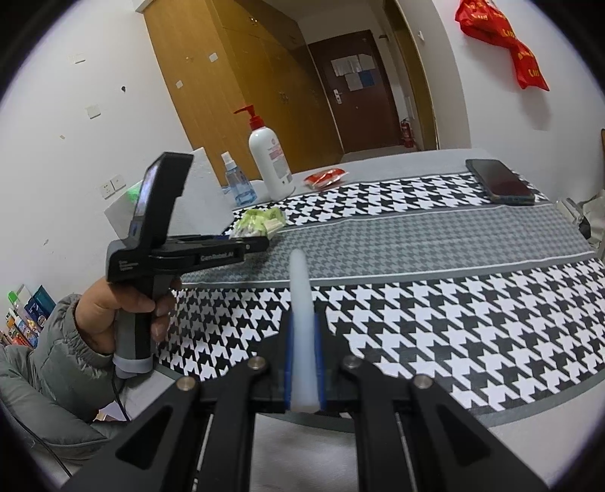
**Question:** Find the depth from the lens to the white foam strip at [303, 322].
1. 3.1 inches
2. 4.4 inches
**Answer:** 2

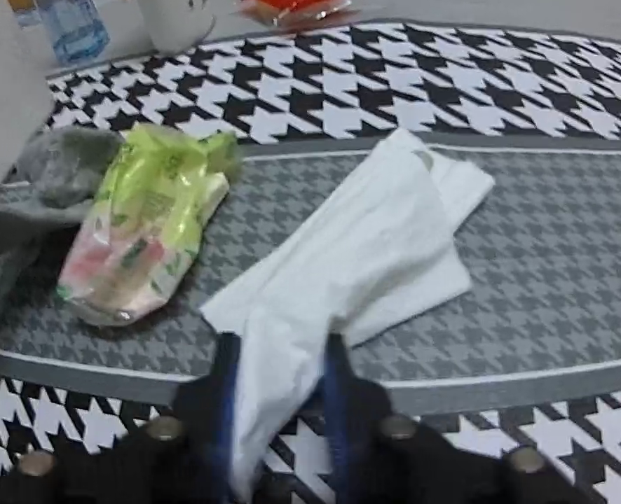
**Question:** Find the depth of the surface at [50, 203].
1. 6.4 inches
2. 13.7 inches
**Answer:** 1

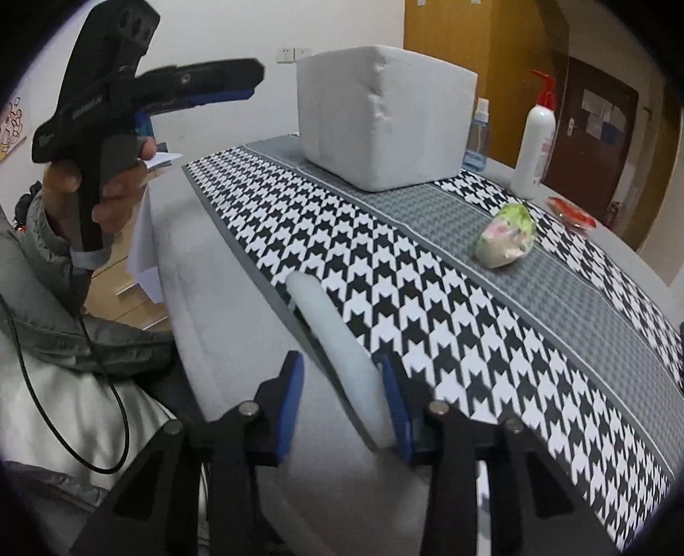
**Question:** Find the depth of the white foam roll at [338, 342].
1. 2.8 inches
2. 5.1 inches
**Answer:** 2

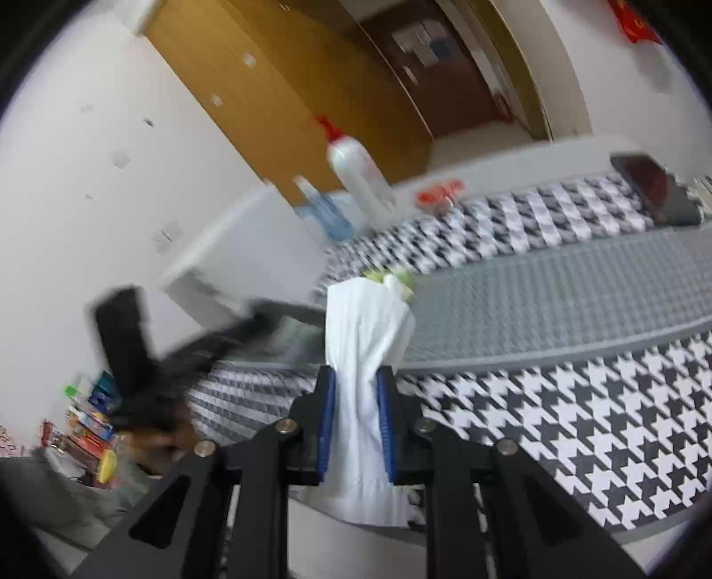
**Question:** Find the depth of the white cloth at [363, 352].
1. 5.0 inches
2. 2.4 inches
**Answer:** 1

